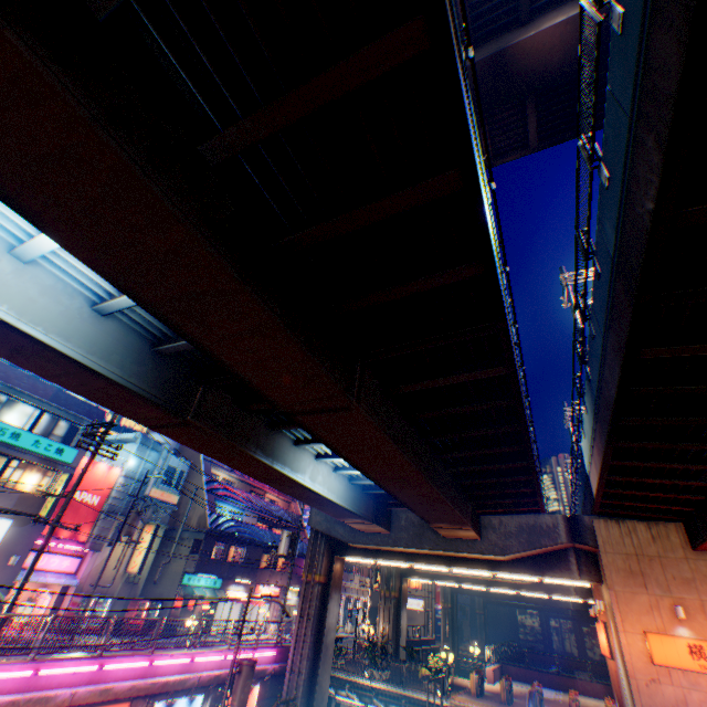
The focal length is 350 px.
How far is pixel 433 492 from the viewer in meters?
13.4

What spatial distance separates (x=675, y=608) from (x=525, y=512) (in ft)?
22.3

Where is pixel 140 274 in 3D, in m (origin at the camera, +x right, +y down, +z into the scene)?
(-3.24, -1.20, 5.38)

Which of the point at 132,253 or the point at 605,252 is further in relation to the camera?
the point at 605,252

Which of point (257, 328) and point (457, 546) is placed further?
point (457, 546)

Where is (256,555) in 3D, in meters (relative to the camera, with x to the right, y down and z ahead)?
(-9.90, 20.64, 36.19)

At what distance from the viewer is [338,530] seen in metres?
23.6

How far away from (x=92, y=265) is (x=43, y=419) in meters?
23.8

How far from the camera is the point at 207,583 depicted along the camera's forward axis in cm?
3025

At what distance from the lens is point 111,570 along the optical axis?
83.9ft

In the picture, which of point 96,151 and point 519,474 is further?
point 519,474

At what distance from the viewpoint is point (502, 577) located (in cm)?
2967

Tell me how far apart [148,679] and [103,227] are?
19.2m

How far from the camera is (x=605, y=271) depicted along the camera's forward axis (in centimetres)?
788

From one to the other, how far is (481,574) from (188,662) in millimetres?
23570

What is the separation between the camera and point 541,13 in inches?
567

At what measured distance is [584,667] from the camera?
147ft

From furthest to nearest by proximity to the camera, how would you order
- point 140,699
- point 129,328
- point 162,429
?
point 140,699 → point 162,429 → point 129,328

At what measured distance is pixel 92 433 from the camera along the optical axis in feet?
54.0

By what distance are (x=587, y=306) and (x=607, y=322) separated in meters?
2.56

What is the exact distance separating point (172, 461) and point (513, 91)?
34.8 m

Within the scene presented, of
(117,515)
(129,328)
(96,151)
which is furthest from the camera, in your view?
(117,515)

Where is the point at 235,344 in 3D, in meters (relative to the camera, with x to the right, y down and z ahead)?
(-2.21, -0.18, 6.64)
